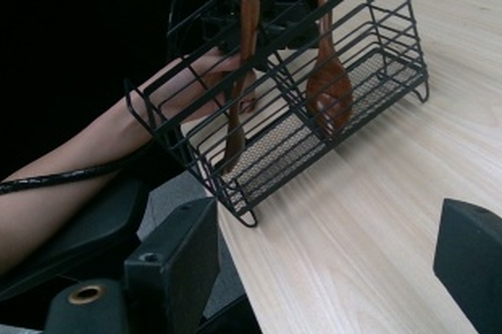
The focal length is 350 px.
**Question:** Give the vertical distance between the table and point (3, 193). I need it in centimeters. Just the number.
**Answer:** 10.5

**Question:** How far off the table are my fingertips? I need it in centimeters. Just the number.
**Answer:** 14.0

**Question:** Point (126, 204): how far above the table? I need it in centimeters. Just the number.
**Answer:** 3.6

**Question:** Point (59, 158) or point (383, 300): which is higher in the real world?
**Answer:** point (59, 158)

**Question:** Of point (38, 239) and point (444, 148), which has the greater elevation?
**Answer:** point (38, 239)

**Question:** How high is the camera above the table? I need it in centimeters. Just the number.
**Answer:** 22.6

